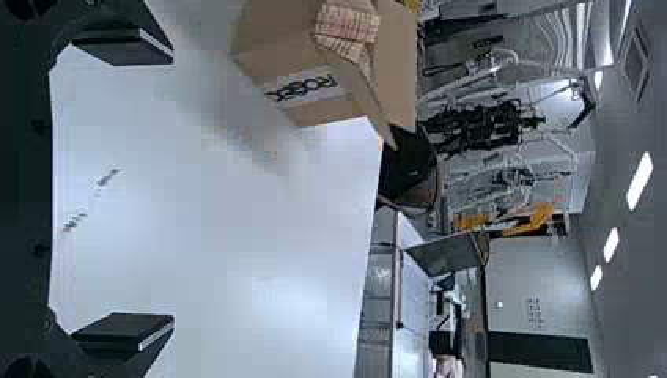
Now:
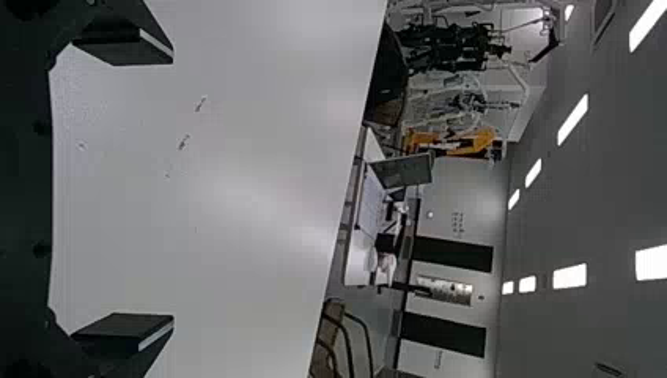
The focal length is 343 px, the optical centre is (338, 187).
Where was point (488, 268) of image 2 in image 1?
[588, 367]
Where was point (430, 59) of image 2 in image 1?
[461, 140]
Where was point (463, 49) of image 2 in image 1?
[494, 126]
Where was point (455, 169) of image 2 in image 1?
[516, 250]
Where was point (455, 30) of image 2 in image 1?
[482, 110]
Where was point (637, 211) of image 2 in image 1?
out of view
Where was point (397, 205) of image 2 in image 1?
[448, 295]
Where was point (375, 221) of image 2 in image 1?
[423, 316]
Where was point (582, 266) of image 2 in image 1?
out of view
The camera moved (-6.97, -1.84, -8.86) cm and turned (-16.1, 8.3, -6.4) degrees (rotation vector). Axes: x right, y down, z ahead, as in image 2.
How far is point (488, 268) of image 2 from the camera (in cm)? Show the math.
Same point in image 1: (588, 367)
Lens distortion: small
With the camera's turn undone = (588, 367) rotated by (16.1, -8.3, 6.4) degrees = (486, 267)
Shift in x = 486 - 488 = -2 px, too small to triangulate
Depth by eye ≈ 709.3 cm
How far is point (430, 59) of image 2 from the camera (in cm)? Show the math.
Same point in image 1: (461, 140)
Lens distortion: small
With the camera's turn undone = (461, 140) rotated by (16.1, -8.3, 6.4) degrees = (424, 52)
Shift in y = 52 - 59 = -7 px, too small to triangulate
Depth by eye ≈ 325.2 cm
